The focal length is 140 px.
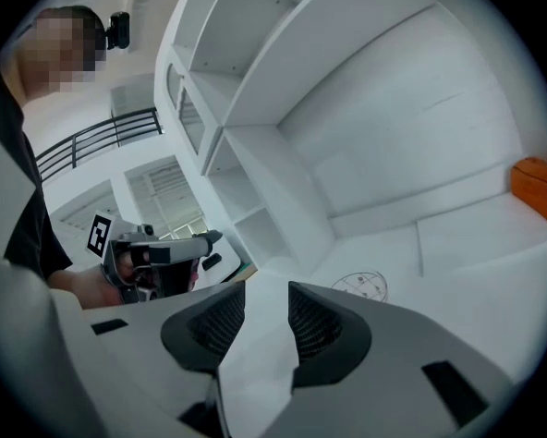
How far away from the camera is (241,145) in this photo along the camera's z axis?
36.3 centimetres

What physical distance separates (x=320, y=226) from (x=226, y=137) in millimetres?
420

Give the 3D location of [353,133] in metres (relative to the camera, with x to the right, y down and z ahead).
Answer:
(0.240, -0.251, 0.347)

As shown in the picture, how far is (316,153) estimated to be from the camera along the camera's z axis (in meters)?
0.457

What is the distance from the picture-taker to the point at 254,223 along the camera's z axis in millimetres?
633

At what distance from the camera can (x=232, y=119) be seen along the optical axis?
0.327 m

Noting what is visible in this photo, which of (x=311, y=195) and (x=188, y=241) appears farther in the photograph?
(x=311, y=195)

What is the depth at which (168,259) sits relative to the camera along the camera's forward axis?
140mm

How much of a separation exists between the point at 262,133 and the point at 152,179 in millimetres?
2641

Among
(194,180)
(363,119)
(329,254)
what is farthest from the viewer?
(194,180)

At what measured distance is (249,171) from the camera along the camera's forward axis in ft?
1.186

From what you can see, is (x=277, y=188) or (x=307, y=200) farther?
(x=307, y=200)

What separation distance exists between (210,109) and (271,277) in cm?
60.4

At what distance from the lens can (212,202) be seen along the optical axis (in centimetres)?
134.1

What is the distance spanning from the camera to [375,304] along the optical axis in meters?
0.068

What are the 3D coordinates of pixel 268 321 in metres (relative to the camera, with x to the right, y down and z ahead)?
(-0.011, 0.265, 0.316)

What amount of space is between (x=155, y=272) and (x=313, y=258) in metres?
0.408

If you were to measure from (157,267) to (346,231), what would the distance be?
21.64 inches

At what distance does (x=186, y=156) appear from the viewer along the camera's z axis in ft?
4.335

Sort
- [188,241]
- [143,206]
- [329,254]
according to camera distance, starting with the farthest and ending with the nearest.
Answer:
1. [143,206]
2. [329,254]
3. [188,241]

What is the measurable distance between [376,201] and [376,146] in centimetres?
16.8

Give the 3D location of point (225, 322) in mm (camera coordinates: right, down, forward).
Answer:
(-32, 71, 80)

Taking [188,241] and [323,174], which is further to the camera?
[323,174]
